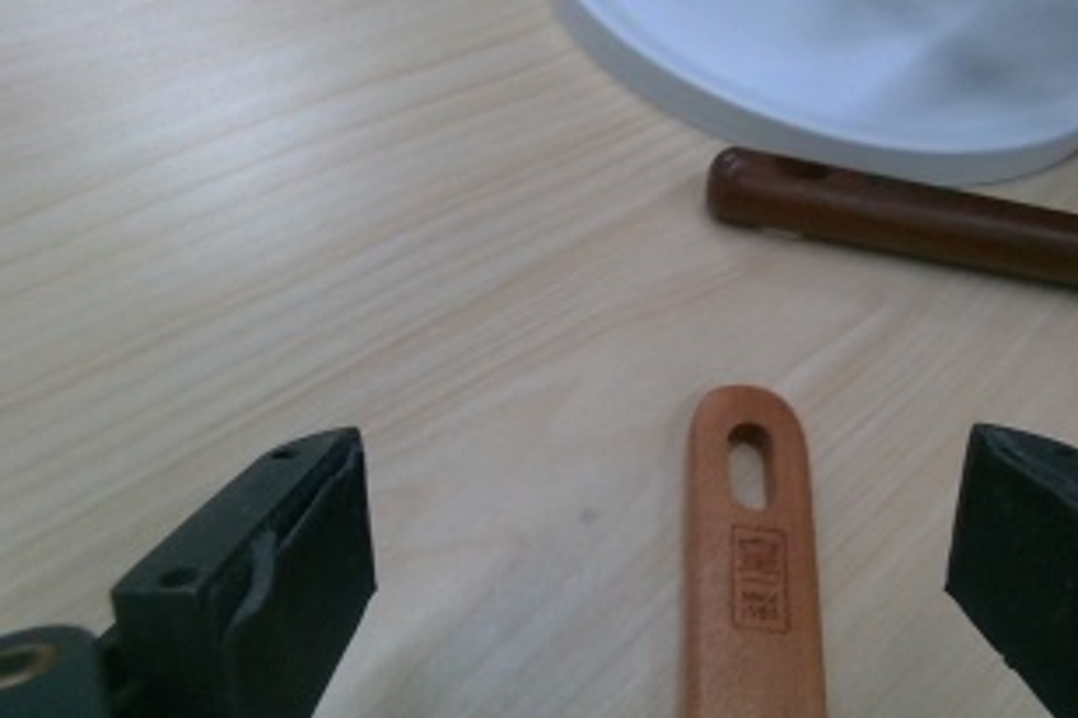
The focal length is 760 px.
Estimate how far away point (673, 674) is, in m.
0.140
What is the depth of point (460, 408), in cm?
16.3
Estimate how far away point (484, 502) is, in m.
0.153
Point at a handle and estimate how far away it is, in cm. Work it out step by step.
Pixel: (950, 222)
Edge pixels: (946, 260), (958, 195)
Apparent size = sqrt((958 - 946)^2 + (260 - 195)^2) = 66 px
Actual size: about 1.7 cm
Depth = focal length * actual size / apparent size = 760 * 1.7 / 66 = 19.6 cm
